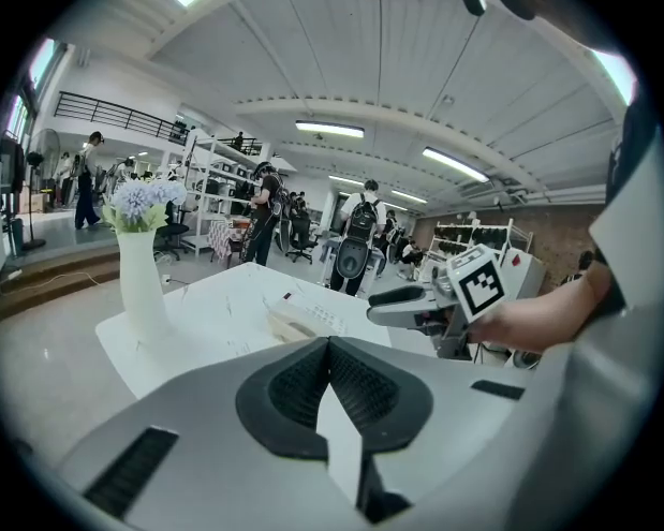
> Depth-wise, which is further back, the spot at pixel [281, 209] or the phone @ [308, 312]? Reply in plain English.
Measured from the camera, the farther of the spot at pixel [281, 209] and the phone @ [308, 312] is the spot at pixel [281, 209].
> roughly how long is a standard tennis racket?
A standard adult tennis racket is about 68 to 69 cm long.
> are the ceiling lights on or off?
The ceiling lights are on.
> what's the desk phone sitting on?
It's sitting on the white table.
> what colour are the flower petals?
Pale blue-purple
